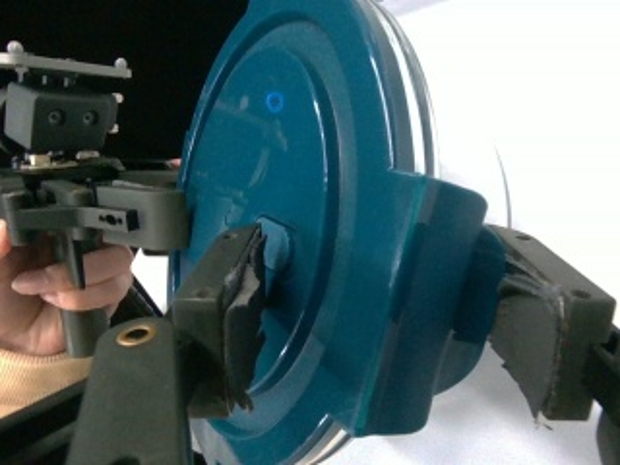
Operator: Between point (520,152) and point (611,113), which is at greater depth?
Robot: point (520,152)
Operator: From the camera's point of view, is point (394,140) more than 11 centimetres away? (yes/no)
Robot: no
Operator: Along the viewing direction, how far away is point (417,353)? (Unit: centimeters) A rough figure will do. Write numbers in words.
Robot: eight centimetres
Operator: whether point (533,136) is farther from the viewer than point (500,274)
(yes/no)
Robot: yes
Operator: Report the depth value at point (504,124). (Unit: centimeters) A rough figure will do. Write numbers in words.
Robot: seventeen centimetres
